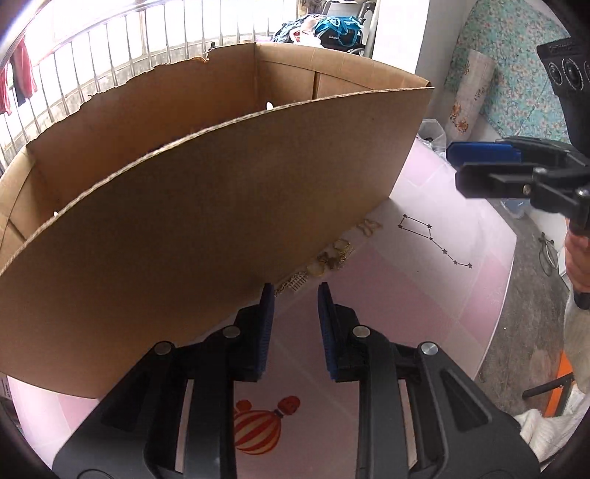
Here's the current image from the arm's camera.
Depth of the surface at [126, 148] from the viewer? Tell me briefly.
The surface at [126, 148] sits about 19.3 centimeters away.
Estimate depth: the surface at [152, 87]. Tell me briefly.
The surface at [152, 87] sits about 17.2 centimeters away.
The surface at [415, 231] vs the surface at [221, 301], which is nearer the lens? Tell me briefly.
It's the surface at [221, 301].
